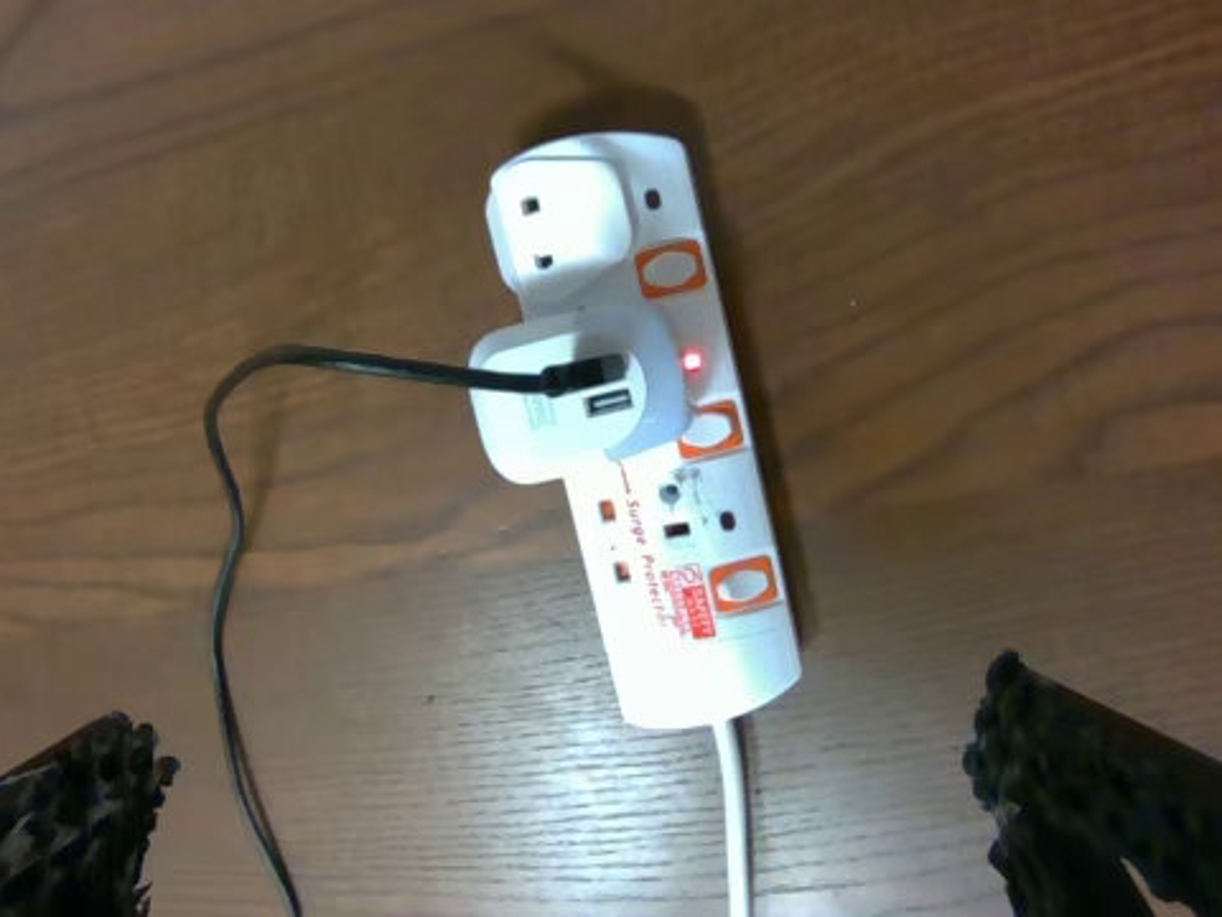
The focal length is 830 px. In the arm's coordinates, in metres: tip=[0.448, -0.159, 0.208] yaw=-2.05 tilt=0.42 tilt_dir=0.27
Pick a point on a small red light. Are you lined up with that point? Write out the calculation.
Small red light: at (693, 360)
Where the gripper would land: (701, 490)
Gap right in the image ~ -0.003 m
Gap up in the image ~ 0.043 m
Image right, in the arm's axes = (cos(yaw), sin(yaw)) = (cos(-2.05), sin(-2.05)) = (-0.461, -0.887)
Image up, in the arm's axes = (-sin(yaw), cos(yaw)) = (0.887, -0.461)
Move = gap right * image right + gap up * image up = -0.003 * (-0.461, -0.887) + 0.043 * (0.887, -0.461) = (0.040, -0.017) m
New position = tip + move = (0.448, -0.159) + (0.040, -0.017) = (0.488, -0.176) m
Distance to move = sqrt(0.040**2 + (-0.017)**2) = 0.043 m
Lined up (within 0.02 m)? 0.043 >= 0.02, so no
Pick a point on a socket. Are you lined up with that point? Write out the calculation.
Socket: at (668, 513)
Where the gripper would land: (701, 490)
Gap right in the image ~ -0.011 m
Gap up in the image ~ -0.009 m
Image right, in the arm's axes = (cos(yaw), sin(yaw)) = (cos(-2.05), sin(-2.05)) = (-0.461, -0.887)
Image up, in the arm's axes = (-sin(yaw), cos(yaw)) = (0.887, -0.461)
Move = gap right * image right + gap up * image up = -0.011 * (-0.461, -0.887) + (-0.009) * (0.887, -0.461) = (-0.003, 0.014) m
New position = tip + move = (0.448, -0.159) + (-0.003, 0.014) = (0.445, -0.145) m
Distance to move = sqrt((-0.003)**2 + 0.014**2) = 0.014 m
Lined up (within 0.02 m)? 0.014 < 0.02, so yes
